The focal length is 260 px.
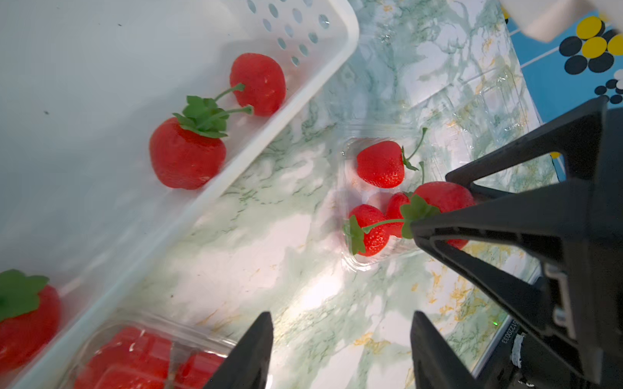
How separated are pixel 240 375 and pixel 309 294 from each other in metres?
0.15

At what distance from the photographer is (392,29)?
0.868 feet

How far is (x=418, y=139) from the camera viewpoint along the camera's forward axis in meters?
0.27

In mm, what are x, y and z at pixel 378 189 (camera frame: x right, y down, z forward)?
(68, -5, 250)

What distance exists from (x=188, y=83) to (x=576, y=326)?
0.761ft

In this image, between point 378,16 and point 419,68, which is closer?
point 378,16

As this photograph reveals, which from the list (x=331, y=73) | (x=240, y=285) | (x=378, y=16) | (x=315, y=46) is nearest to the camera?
(x=331, y=73)

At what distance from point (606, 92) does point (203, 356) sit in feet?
2.02

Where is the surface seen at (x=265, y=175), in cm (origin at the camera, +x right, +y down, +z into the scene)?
(-3.5, -1.5, 20.7)

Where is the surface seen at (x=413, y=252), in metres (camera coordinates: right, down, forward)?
(0.109, 0.057, 0.265)

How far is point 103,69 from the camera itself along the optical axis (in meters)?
0.17

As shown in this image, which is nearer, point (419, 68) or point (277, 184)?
point (277, 184)

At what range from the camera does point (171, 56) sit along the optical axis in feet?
0.60

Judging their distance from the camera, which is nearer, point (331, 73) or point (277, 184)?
point (331, 73)

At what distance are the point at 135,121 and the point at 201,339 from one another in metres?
0.14

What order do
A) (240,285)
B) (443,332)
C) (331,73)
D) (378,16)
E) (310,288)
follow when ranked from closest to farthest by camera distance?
(331,73) < (240,285) < (310,288) < (378,16) < (443,332)

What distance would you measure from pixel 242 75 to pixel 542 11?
0.532ft

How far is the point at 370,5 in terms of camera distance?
10.00 inches

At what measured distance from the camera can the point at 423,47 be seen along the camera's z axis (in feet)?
0.92

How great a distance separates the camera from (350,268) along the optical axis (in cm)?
23.4

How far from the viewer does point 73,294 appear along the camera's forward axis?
16.3 centimetres

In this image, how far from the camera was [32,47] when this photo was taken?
15.6 centimetres

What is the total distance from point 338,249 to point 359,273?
0.03 m
